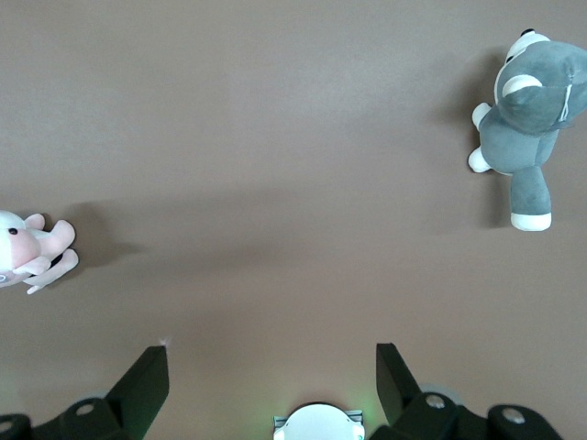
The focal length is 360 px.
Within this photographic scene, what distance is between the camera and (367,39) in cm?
55.8

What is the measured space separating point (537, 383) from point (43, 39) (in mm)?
1087

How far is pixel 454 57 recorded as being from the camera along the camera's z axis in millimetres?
561

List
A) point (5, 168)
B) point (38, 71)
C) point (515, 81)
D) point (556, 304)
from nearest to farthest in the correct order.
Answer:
point (515, 81), point (38, 71), point (5, 168), point (556, 304)

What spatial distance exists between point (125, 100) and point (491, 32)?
0.598m

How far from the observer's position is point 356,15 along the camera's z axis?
0.549m

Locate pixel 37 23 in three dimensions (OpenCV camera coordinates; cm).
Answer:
(-41.0, -31.5, 56.0)

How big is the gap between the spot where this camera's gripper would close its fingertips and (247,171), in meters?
0.475

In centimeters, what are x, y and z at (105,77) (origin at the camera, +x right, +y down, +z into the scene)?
(-31.3, -23.6, 57.7)

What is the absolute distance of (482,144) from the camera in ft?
1.840

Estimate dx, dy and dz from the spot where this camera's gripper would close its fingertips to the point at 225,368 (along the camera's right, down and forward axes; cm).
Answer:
(-13.0, 23.2, 54.0)

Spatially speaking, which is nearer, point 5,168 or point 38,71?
point 38,71

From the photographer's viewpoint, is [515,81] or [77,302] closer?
[515,81]

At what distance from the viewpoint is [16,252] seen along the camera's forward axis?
507 mm

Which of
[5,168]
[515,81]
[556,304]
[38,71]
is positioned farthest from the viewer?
[556,304]

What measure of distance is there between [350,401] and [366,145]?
1.675ft

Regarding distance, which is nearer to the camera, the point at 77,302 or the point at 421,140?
the point at 421,140

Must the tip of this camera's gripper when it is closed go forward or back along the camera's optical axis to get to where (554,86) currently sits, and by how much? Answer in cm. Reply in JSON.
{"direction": "forward", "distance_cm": 26.4}

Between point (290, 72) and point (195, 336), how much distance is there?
0.513 metres

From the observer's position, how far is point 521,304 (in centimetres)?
66.1

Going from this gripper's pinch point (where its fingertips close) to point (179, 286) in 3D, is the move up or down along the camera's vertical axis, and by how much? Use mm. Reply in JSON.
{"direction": "down", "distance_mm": 62}

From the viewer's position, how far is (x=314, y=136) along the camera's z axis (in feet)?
1.950

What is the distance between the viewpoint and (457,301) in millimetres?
662

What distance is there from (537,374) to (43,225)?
975mm

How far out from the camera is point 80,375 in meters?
0.713

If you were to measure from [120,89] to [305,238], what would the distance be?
15.72 inches

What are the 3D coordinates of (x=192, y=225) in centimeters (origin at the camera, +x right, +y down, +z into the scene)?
(-18.5, 0.8, 63.5)
